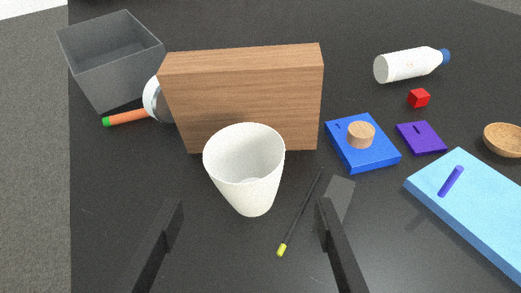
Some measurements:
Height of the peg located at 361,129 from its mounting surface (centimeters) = 2.1
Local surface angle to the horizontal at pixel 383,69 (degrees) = 90
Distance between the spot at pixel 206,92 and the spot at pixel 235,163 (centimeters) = 9.9
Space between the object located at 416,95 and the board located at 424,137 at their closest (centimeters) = 3.8
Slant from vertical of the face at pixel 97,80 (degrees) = 0
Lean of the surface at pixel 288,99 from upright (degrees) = 0
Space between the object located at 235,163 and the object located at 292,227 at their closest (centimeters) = 3.2
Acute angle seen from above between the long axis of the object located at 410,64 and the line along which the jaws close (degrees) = 12
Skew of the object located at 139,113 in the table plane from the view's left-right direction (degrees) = 16
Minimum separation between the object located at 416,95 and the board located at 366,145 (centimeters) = 8.7
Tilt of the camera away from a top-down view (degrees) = 43
